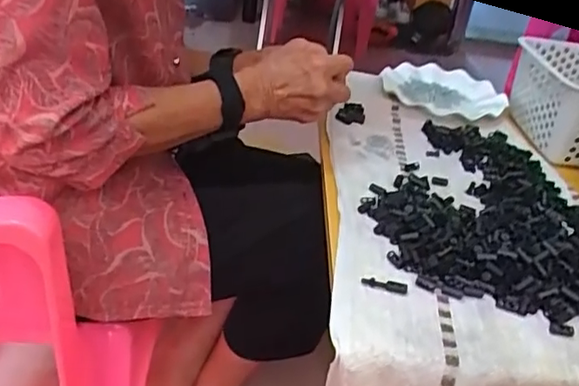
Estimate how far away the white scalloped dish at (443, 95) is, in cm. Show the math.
Endpoints: (379, 76), (508, 104)
Real span ~ 21.4 cm
Span in pixels = sqrt((508 - 379)**2 + (104 - 76)**2) = 132 px
Focal length ~ 600 px
Distance = focal length * real span / span in pixels = 600 * 21.4 / 132 = 97.3 cm
